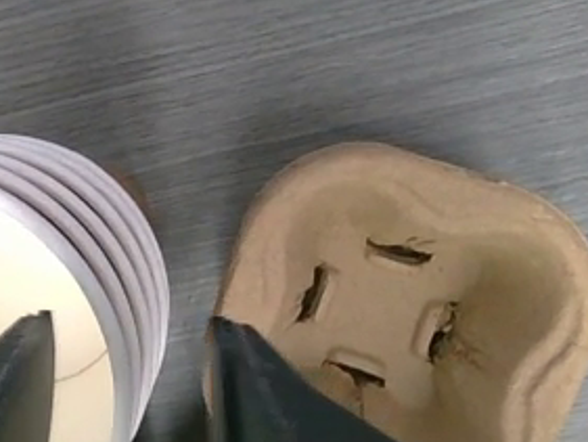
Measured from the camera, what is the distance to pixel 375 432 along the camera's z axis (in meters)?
0.094

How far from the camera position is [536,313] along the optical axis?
0.254 metres

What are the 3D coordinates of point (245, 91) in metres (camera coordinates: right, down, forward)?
(-0.018, -0.046, 0.295)

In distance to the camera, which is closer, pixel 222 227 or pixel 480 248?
pixel 480 248

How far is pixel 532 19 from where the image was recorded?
29.7cm

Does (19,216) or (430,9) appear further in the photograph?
(430,9)

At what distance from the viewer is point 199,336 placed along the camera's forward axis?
0.307 metres

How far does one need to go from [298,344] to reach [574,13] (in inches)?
5.74

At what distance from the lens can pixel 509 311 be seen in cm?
26.4

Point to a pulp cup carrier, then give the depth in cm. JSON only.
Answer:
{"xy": [419, 296], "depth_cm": 28.4}

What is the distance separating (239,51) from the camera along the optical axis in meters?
0.293

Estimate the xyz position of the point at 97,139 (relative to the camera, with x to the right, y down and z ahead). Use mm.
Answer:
(-72, -30, 294)

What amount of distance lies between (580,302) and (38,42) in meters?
0.197

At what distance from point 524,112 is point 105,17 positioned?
0.150 meters

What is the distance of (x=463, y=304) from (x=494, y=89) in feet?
0.250

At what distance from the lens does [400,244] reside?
0.896 feet

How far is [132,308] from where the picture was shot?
171mm

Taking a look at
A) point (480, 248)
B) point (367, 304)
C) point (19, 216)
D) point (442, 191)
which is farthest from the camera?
point (367, 304)
